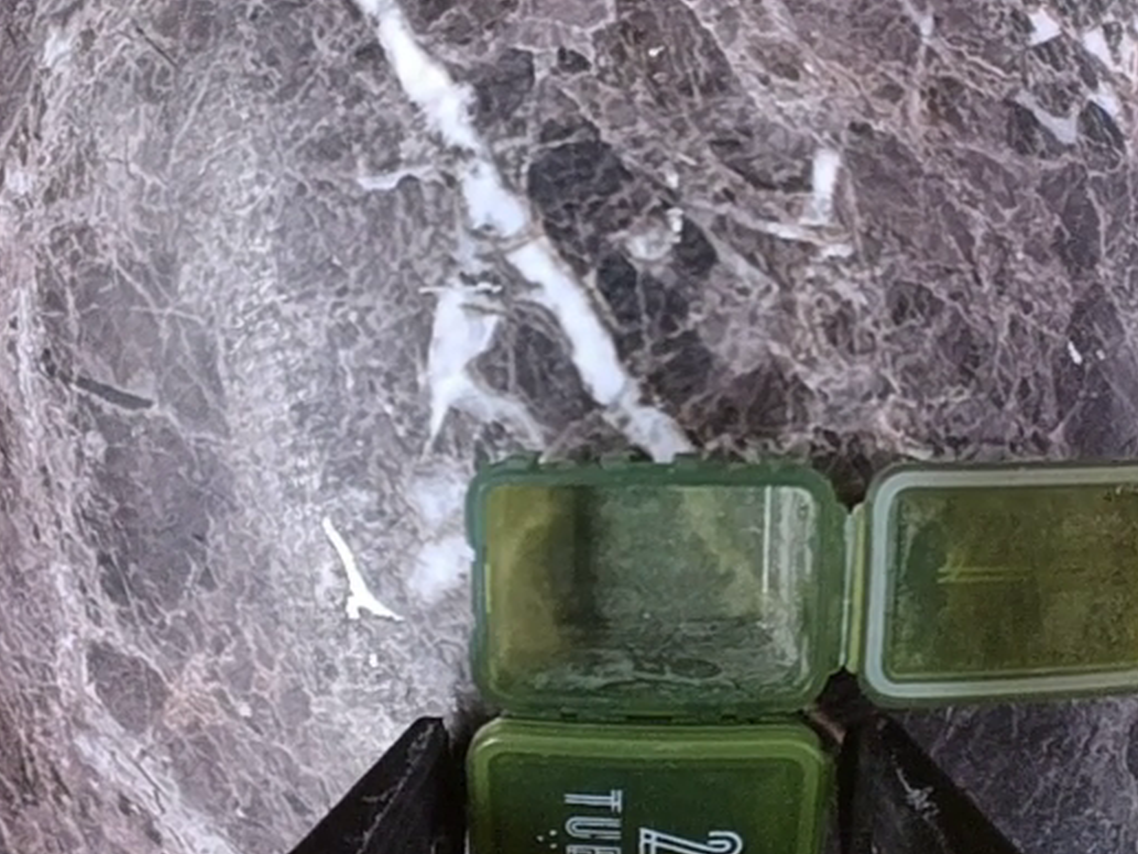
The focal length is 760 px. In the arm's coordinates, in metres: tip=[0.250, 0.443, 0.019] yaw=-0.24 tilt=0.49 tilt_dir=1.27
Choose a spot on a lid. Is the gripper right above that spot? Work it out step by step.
Lid: at (586, 811)
Where the gripper would land: (653, 757)
Error right in the picture ≈ -0.008 m
Error up in the picture ≈ 0.002 m
Picture right, in the arm's axes = (cos(yaw), sin(yaw)) = (cos(-0.24), sin(-0.24)) = (0.971, -0.238)
Picture up, in the arm's axes = (-sin(yaw), cos(yaw)) = (0.238, 0.971)
Move = error right * picture right + error up * picture up = -0.008 * (0.971, -0.238) + 0.002 * (0.238, 0.971) = (-0.007, 0.004) m
Target = tip + move = (0.250, 0.443) + (-0.007, 0.004) = (0.243, 0.447) m
Distance to move = sqrt((-0.007)^2 + 0.004^2) = 0.008 m
Lined up (within 0.02 m)? 0.008 < 0.02, so yes
